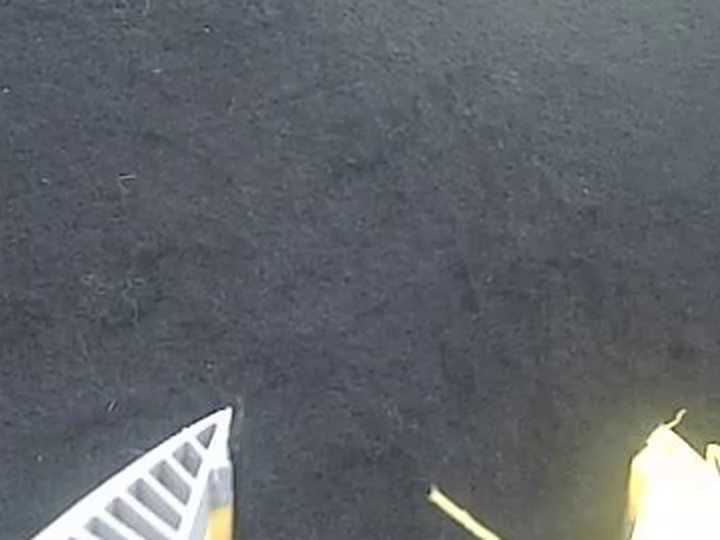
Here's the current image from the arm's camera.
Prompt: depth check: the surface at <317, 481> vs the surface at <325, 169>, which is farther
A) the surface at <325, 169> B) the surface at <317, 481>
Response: A)

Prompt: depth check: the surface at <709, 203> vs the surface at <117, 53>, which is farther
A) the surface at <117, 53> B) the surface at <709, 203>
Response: B)

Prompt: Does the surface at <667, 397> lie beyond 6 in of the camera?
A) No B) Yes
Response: B)

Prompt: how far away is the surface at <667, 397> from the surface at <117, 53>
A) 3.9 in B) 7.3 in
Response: B)

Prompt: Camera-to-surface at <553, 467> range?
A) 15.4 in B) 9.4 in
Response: B)

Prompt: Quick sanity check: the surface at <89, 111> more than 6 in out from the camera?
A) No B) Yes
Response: B)

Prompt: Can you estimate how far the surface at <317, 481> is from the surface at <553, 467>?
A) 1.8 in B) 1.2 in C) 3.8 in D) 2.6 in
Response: D)

